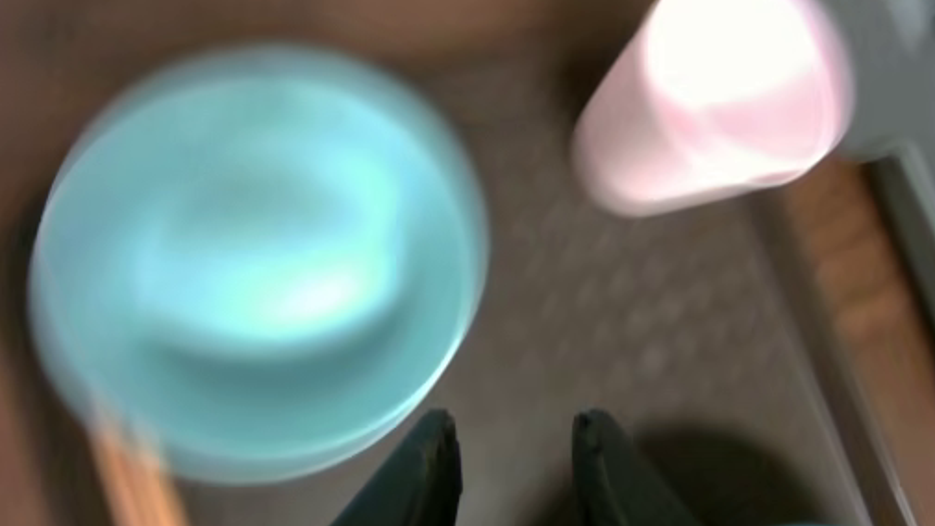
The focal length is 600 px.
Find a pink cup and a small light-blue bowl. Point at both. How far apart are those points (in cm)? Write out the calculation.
Pink cup: pixel (719, 108), depth ≈ 23.7 cm
Small light-blue bowl: pixel (258, 271), depth ≈ 21.6 cm
Offset across the image ≈ 18.4 cm
Depth offset = 23.7 - 21.6 = 2.1 cm
Total distance = √(offset across the image² + depth offset²) = √(18.4² + 2.1²) = 18.5 cm
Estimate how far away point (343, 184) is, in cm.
21.7
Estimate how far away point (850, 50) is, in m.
0.302
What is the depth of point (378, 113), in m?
0.196
